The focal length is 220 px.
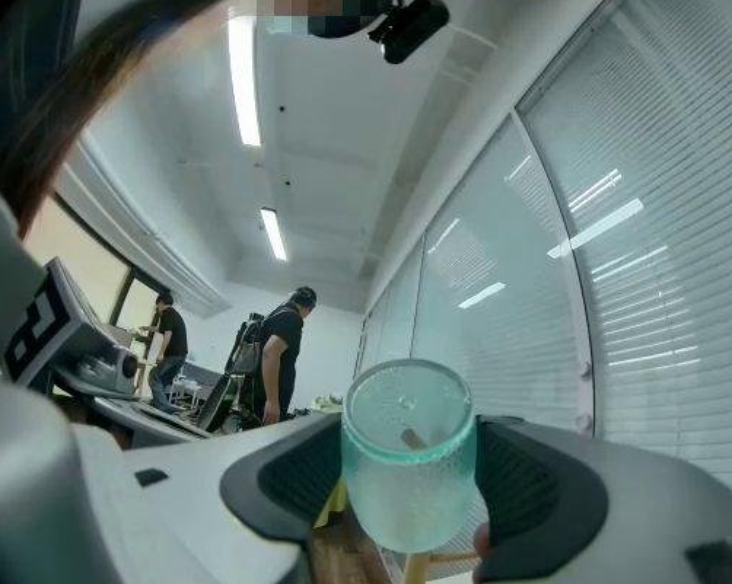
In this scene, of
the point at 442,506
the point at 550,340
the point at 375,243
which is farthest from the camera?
the point at 375,243

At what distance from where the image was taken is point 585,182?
1.265 feet

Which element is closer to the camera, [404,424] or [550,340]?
[404,424]

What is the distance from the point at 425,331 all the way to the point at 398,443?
1243 millimetres

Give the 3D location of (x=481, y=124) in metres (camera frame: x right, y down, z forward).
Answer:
(0.673, -1.068, 1.077)

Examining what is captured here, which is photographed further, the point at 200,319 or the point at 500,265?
the point at 200,319

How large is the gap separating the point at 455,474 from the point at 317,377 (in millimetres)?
4085

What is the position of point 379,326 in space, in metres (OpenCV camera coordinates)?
(0.162, 0.423, 2.645)

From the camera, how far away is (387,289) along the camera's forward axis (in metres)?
2.862

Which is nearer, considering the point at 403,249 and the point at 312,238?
the point at 403,249

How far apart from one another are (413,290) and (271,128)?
2.479m

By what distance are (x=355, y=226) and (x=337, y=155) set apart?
3.999 ft

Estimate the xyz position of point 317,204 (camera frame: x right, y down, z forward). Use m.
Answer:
(-0.754, -1.311, 3.261)

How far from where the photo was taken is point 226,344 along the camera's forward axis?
3.850m

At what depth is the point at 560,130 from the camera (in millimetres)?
482

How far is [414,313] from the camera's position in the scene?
4.967 ft

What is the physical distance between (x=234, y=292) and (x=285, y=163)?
276.5 centimetres

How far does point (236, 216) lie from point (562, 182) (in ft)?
14.514

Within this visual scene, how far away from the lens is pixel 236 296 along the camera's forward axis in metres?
4.243

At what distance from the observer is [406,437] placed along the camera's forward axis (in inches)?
2.88

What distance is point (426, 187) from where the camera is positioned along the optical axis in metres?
2.105

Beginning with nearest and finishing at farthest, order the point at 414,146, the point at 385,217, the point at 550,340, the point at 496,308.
1. the point at 550,340
2. the point at 496,308
3. the point at 414,146
4. the point at 385,217

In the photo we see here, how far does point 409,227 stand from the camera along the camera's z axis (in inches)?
94.76
